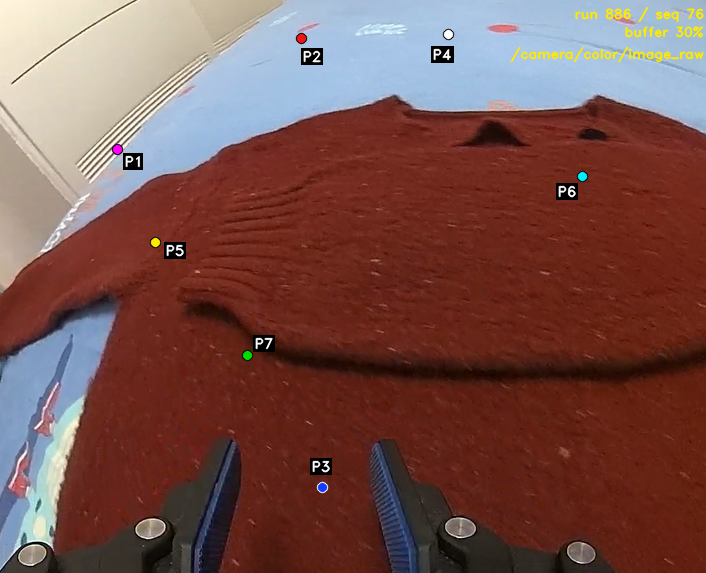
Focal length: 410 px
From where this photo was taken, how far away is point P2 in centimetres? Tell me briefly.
Its depth is about 63.4 centimetres.

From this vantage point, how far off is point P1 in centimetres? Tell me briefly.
Around 94.8 centimetres.

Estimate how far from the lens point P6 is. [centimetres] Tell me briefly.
21.4 centimetres, roughly.

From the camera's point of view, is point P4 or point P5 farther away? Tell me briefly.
Point P4 sits farther back.

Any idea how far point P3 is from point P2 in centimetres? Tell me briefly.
Straight line: 71.5 centimetres.

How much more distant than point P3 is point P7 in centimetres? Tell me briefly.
Around 5.4 centimetres deeper.

